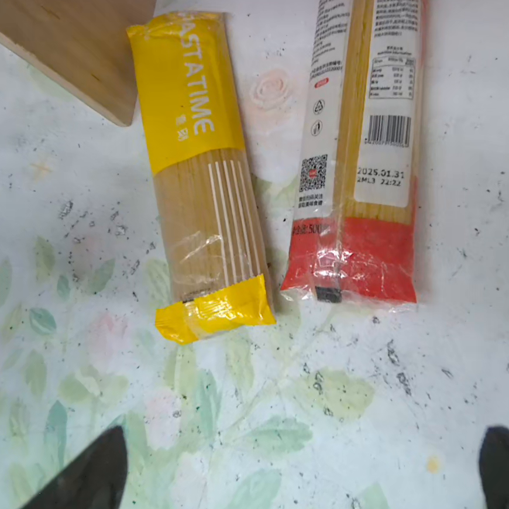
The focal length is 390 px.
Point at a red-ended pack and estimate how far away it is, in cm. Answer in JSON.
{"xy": [356, 206], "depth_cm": 25.0}
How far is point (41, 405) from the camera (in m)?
0.322
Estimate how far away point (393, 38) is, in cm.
27.3
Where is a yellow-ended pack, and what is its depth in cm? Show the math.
Pixel: (181, 52)
Edge pixels: (172, 13), (216, 332)
Size in the image = sqrt((216 - 172)^2 + (332 - 13)^2) = 322 px
Actual size: about 26.0 cm
Distance = focal length * actual size / size in the image = 390 * 26.0 / 322 = 31.5 cm
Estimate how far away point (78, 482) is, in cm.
7.4
